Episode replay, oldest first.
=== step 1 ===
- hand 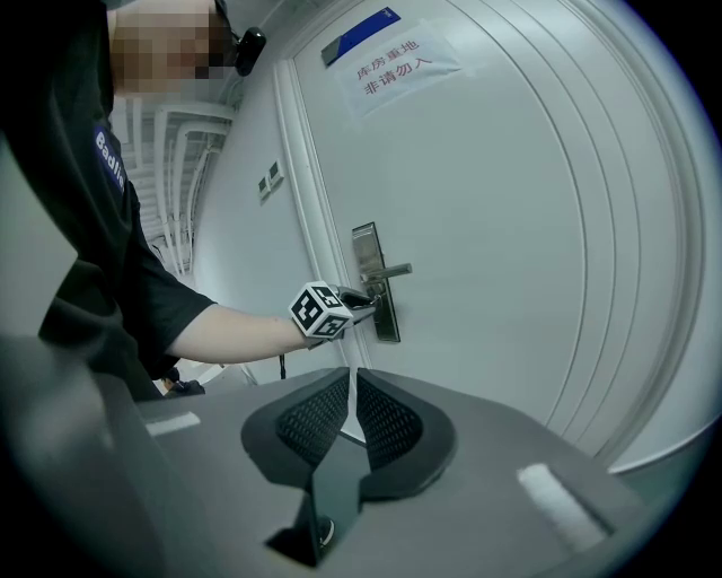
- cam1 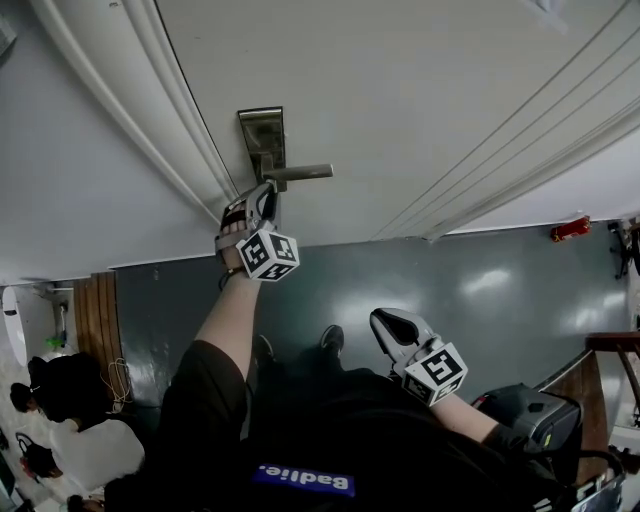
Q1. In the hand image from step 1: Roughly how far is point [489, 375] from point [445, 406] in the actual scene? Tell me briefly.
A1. Around 44.0 cm.

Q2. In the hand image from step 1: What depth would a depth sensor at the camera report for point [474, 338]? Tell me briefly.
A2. Looks like 35.1 cm.

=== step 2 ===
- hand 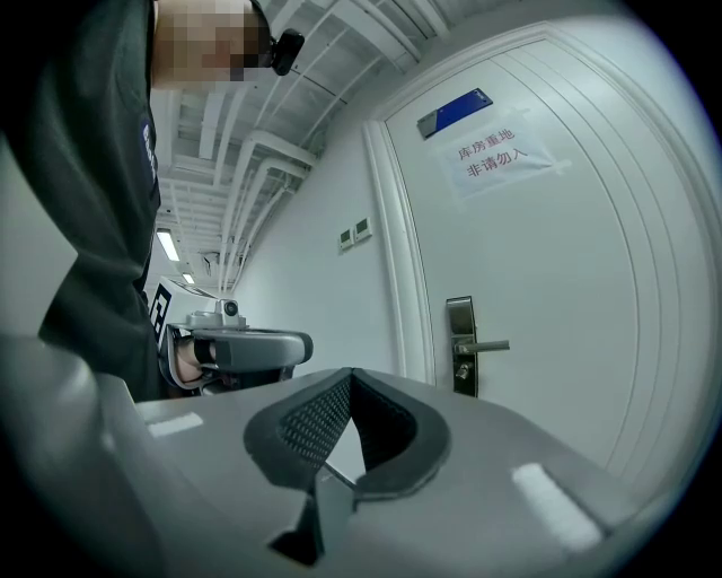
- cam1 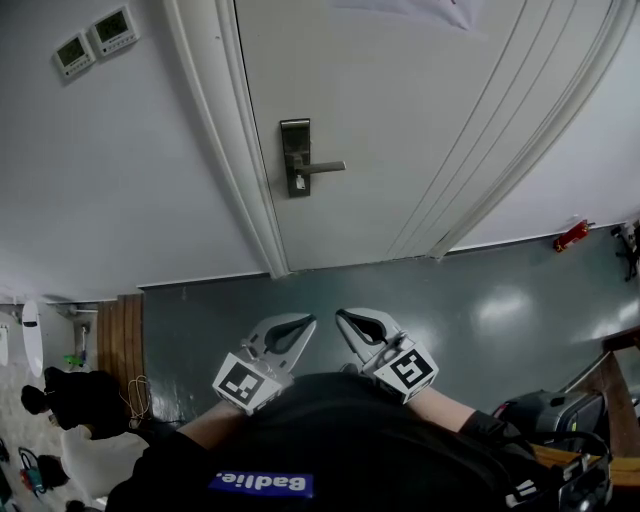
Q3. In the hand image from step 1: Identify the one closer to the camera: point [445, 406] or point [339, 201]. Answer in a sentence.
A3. Point [445, 406] is closer.

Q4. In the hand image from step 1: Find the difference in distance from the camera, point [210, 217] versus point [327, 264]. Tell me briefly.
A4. Just about 78.6 cm.

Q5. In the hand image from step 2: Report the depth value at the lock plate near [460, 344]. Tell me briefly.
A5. Roughly 40.6 cm from the viewpoint.

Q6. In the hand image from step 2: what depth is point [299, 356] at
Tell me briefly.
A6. Somewhere near 12.1 cm.

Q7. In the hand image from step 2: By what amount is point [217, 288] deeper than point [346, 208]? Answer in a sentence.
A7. My estimate is 349.9 cm.

